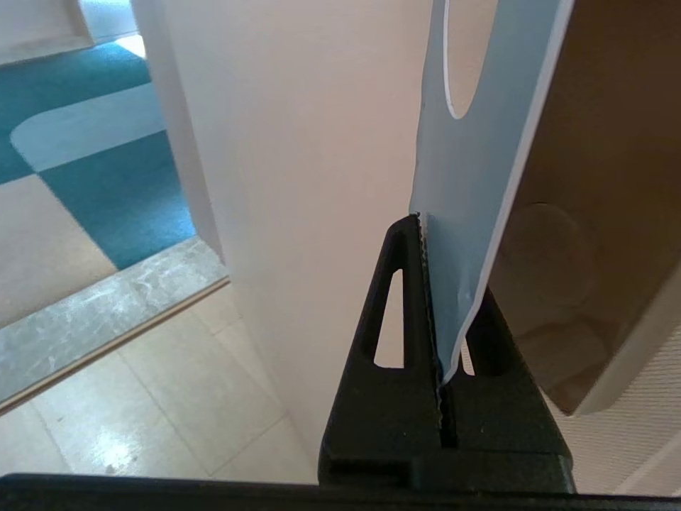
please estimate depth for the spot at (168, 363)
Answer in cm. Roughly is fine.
~116 cm
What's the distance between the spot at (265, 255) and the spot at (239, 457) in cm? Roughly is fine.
~53 cm
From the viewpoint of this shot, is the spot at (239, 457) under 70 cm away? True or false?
false
